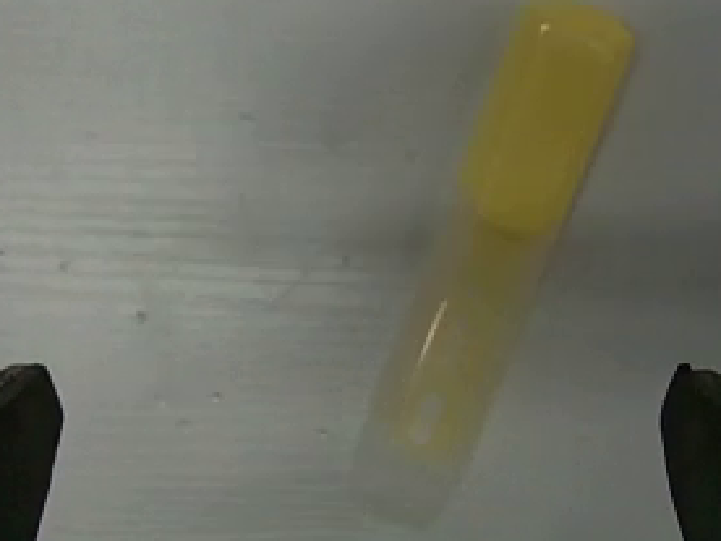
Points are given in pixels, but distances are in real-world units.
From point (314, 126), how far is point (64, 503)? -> 111 millimeters
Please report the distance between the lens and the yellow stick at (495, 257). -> 220 millimeters
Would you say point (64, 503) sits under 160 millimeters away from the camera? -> no
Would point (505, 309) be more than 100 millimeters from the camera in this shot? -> yes
